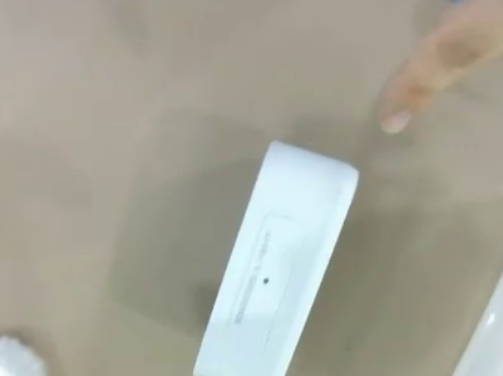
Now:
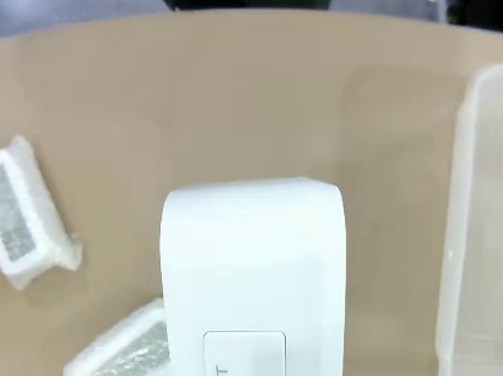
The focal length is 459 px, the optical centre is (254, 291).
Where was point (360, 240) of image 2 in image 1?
[336, 339]
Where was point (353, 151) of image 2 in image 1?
[372, 200]
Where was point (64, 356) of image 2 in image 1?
out of view
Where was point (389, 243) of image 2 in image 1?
[376, 356]
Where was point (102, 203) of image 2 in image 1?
out of view
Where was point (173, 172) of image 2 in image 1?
[77, 146]
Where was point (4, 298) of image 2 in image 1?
out of view
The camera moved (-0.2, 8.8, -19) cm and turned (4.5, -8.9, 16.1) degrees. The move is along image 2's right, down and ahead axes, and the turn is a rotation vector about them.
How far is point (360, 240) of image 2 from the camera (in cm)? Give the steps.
In image 1: (336, 339)
Lens distortion: small
Without the rotation = (336, 339) rotated by (-4.5, 8.9, -16.1) degrees = (429, 342)
Disparity in y = 342 - 240 = 102 px
Pixels from centre = 342 - 291 = 51 px
Depth = (focal length * move down - pixels from centre * move ahead) / disparity = (459 * 8.8 - 51 * (-19)) / 102 = (4039.2 - (-969)) / 102 = 5008.2 / 102 = 49.1 cm
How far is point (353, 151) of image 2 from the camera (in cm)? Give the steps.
In image 1: (372, 200)
Lens distortion: too large to triangulate
Depth ≈ 46.6 cm
